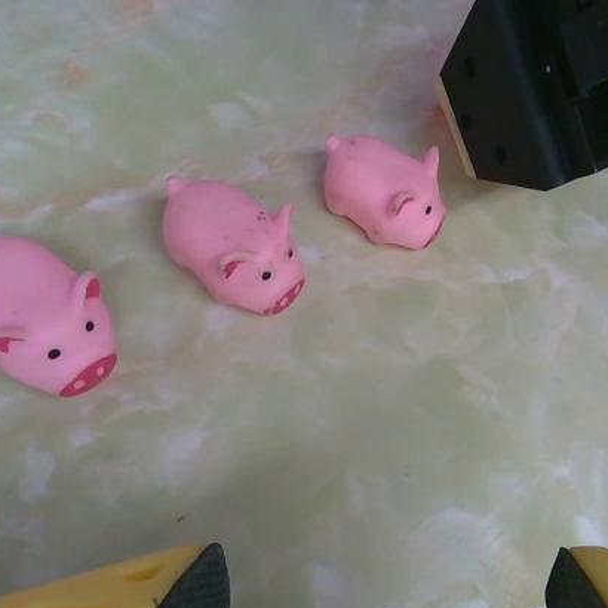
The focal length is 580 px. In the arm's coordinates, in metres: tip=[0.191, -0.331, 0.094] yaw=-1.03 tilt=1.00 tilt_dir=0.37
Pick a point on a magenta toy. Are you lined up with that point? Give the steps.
Magenta toy: pixel (381, 189)
Going straight down, the gripper lands at: (315, 582)
Gap right in the picture ≈ 0.009 m
Gap up in the picture ≈ 0.123 m
Picture right, in the arm's axes = (cos(yaw), sin(yaw)) = (cos(-1.03), sin(-1.03)) = (0.515, -0.857)
Picture up, in the arm's axes = (-sin(yaw), cos(yaw)) = (0.857, 0.515)
Move = gap right × picture right + gap up × picture up = 0.009 × (0.515, -0.857) + 0.123 × (0.857, 0.515) = (0.110, 0.056) m
Goal = tip + move = (0.191, -0.331) + (0.110, 0.056) = (0.301, -0.275) m
Distance to move = √(0.110² + 0.056²) = 0.123 m
Lined up (within 0.02 m)? 0.123 ≥ 0.02, so no
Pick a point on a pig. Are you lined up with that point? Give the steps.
Pig: pixel (36, 315)
Going straight down, the gripper lands at: (315, 582)
Gap right in the picture ≈ -0.081 m
Gap up in the picture ≈ 0.058 m
Picture right, in the arm's axes = (cos(yaw), sin(yaw)) = (cos(-1.03), sin(-1.03)) = (0.515, -0.857)
Picture up, in the arm's axes = (-sin(yaw), cos(yaw)) = (0.857, 0.515)
Move = gap right × picture right + gap up × picture up = -0.081 × (0.515, -0.857) + 0.058 × (0.857, 0.515) = (0.008, 0.099) m
Goal = tip + move = (0.191, -0.331) + (0.008, 0.099) = (0.199, -0.232) m
Distance to move = √(0.008² + 0.099²) = 0.099 m
Lined up (within 0.02 m)? 0.099 ≥ 0.02, so no
